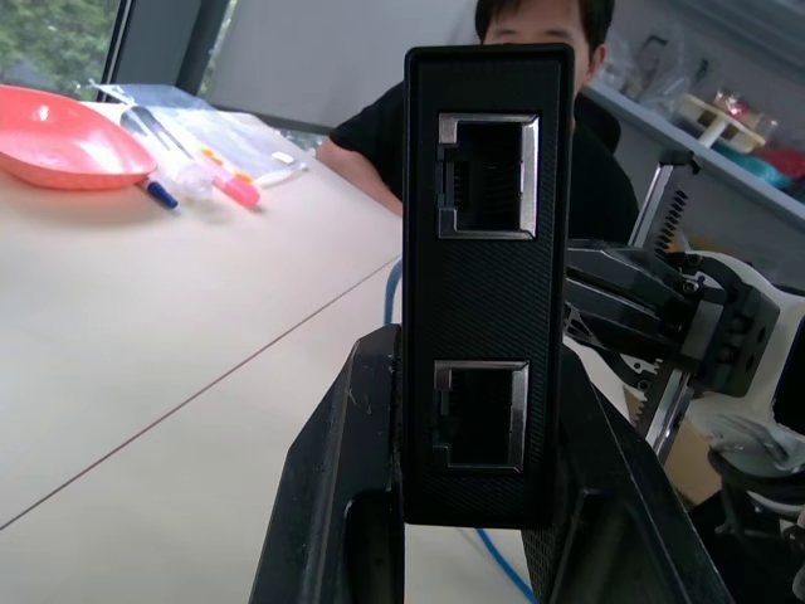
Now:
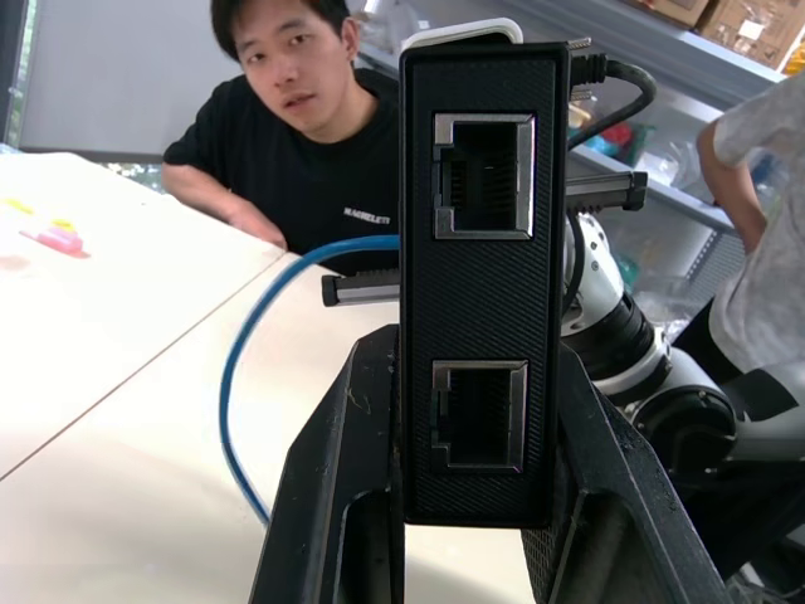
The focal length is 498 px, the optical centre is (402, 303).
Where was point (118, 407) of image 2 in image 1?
[278, 356]
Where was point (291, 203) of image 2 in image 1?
hidden
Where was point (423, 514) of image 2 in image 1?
on the gripper
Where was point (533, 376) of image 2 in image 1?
on the gripper
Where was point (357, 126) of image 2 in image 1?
hidden
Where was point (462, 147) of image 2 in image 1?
moved
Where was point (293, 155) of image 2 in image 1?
hidden
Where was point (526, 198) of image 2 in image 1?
moved
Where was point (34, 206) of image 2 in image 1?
[221, 159]
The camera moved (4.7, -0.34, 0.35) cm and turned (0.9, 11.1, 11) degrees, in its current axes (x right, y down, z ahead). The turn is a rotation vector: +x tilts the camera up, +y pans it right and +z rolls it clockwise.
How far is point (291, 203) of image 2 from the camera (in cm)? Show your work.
In image 1: hidden, so can't triangulate
Estimated depth: about 81.4 cm
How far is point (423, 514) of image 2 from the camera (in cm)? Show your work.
In image 1: it moves with the camera, so can't triangulate
Estimated depth: about 6.8 cm
